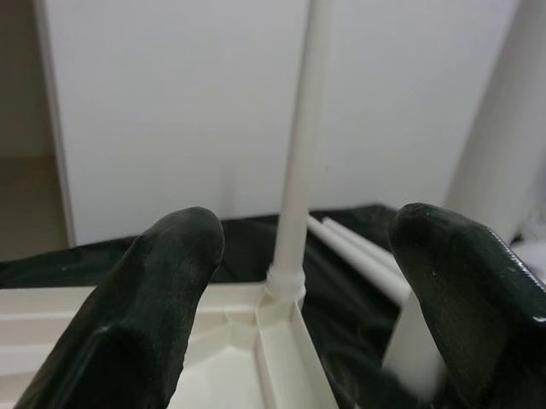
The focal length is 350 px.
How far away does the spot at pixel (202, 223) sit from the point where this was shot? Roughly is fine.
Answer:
9 centimetres
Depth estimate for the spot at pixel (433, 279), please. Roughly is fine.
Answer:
8 centimetres
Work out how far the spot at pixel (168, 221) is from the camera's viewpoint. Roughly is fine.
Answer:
8 centimetres
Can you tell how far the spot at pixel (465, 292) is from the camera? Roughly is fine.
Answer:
7 centimetres
